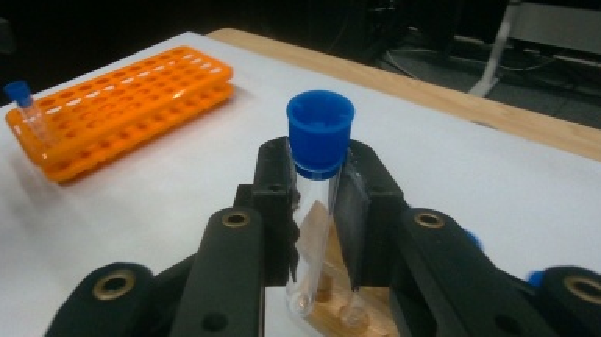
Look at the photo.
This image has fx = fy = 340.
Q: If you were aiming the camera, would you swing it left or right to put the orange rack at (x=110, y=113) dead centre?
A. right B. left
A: B
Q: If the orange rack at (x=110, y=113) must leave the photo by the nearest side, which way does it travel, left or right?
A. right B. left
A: B
